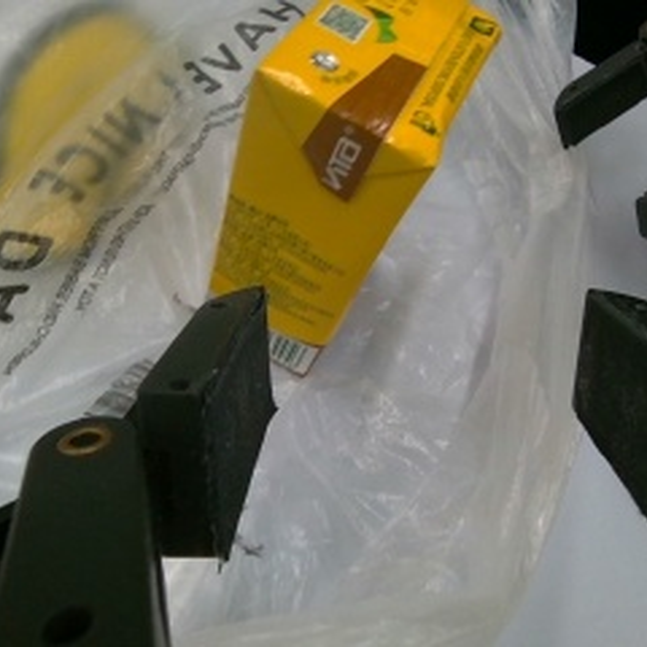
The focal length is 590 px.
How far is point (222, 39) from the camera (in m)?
0.23
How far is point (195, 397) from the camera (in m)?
0.07
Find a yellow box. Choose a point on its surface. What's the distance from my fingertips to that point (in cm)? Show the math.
Where the fingertips would meet: pixel (419, 334), depth: about 11.2 cm
Yellow box: pixel (365, 79), depth: about 12.0 cm
Forward = object depth - fingertip depth = 12.0 - 11.2 = 0.8 cm
Right of the fingertips: about -1.0 cm
Down from the fingertips: about -5.2 cm
Total distance = sqrt(forward^2 + right^2 + down^2) = sqrt(0.8^2 + (-1.0)^2 + (-5.2)^2) = 5.4 cm
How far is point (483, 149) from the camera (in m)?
0.27
